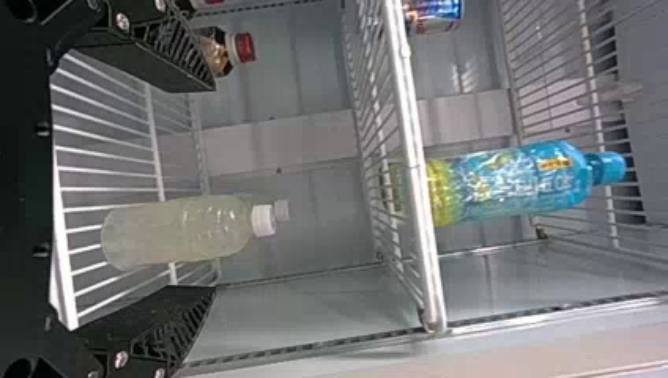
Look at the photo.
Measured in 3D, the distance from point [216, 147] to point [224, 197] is 286 mm.
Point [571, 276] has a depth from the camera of 391 mm.
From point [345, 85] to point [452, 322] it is 448 mm.
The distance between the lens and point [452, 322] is 307 mm.
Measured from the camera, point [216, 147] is 593 mm away.
